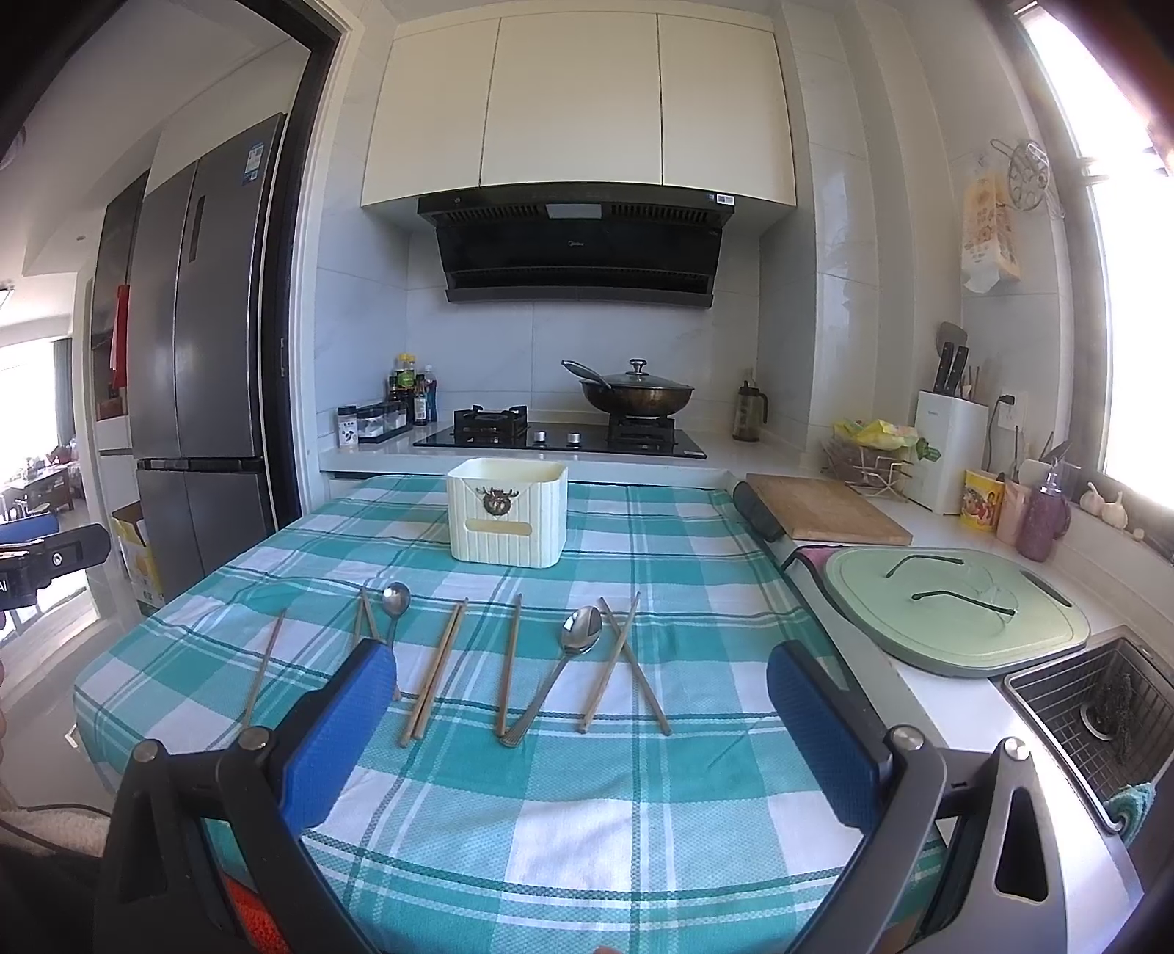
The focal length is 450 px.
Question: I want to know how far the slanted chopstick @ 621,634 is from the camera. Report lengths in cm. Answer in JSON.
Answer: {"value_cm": 46.0}

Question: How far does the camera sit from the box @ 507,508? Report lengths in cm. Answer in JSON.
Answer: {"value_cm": 59.3}

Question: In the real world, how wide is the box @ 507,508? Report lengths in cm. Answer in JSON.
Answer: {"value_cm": 16.3}

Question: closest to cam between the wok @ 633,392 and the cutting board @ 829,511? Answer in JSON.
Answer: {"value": "cutting board"}

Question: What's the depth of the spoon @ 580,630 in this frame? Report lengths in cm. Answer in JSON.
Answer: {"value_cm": 45.4}

